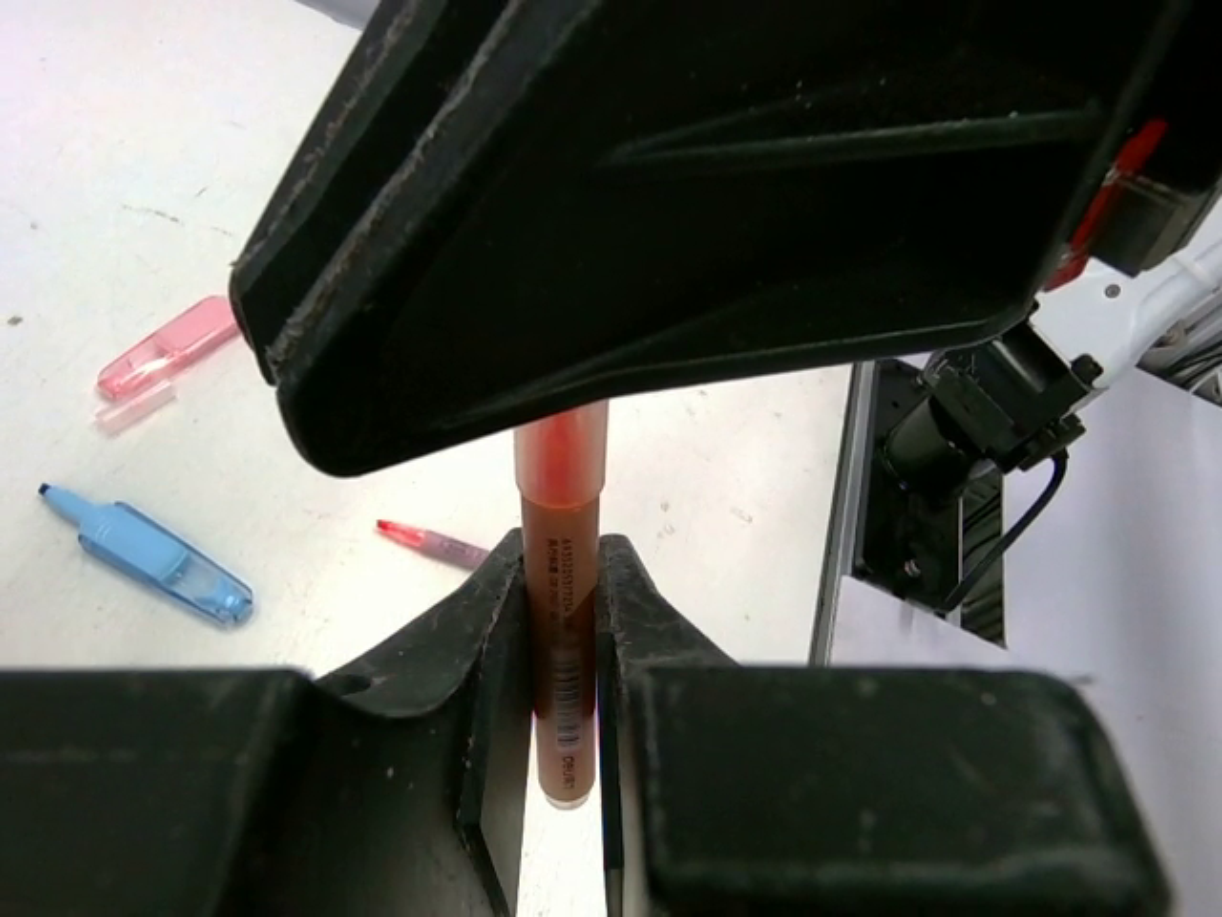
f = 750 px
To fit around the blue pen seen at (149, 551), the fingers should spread 2.8 cm.
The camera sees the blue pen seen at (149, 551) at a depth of 34.9 cm.
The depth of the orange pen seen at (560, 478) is 10.0 cm.
